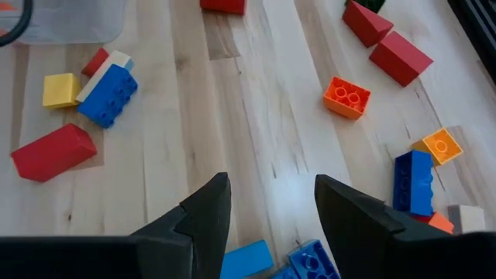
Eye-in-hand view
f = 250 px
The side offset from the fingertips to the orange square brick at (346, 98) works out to 3.8 inches to the right.
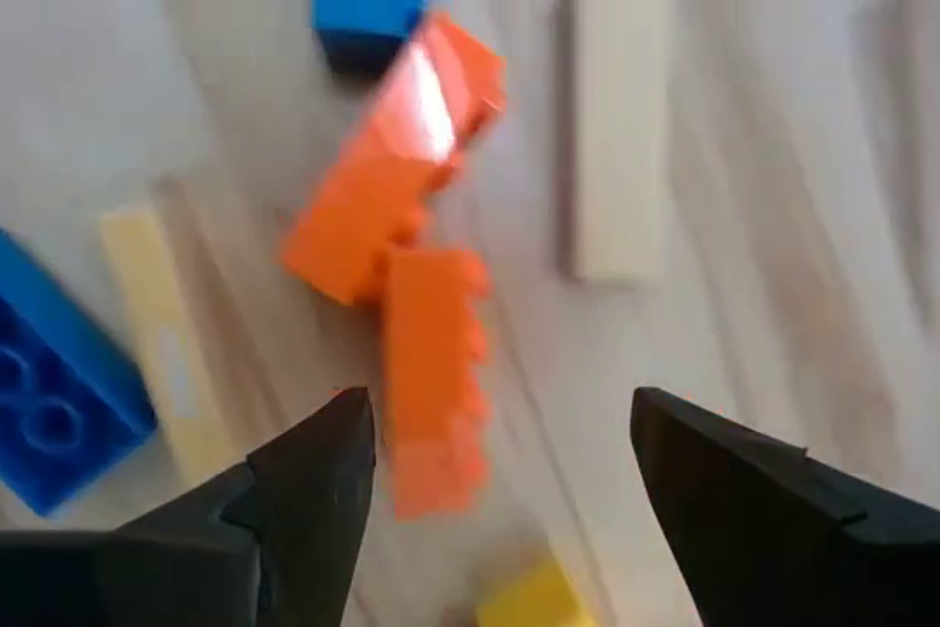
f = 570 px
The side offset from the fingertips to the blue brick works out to 4.7 inches to the left.
